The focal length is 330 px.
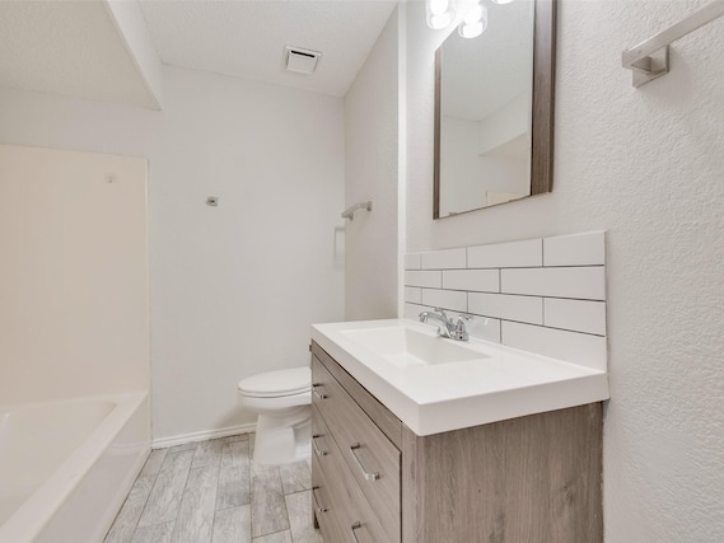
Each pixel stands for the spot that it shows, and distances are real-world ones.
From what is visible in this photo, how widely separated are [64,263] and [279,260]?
1143mm

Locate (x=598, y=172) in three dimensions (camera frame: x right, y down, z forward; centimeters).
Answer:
(53, -22, 74)

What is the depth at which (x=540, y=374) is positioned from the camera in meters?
0.69

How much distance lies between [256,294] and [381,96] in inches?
54.7

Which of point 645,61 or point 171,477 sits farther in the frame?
point 171,477

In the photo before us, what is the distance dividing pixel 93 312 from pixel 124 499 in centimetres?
97

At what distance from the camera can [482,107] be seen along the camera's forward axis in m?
1.09

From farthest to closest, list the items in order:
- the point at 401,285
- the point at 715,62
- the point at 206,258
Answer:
the point at 206,258 → the point at 401,285 → the point at 715,62

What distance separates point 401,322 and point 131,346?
1560 millimetres

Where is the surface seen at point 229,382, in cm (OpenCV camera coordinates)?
(-84, 70, 204)

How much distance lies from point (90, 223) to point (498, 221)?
207 cm

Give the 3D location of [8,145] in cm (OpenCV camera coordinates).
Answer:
(-182, -65, 164)

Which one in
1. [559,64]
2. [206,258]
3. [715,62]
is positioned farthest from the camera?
[206,258]

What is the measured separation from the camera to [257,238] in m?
2.11

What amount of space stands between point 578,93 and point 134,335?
2.25 m

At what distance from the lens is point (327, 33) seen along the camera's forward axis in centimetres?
169

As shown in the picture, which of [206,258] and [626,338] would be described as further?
[206,258]

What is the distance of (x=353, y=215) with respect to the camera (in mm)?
2116

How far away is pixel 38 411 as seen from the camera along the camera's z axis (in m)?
1.65

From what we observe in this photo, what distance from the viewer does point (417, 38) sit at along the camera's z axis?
4.68 ft

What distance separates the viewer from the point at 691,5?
1.90ft

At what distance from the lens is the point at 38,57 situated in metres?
1.45
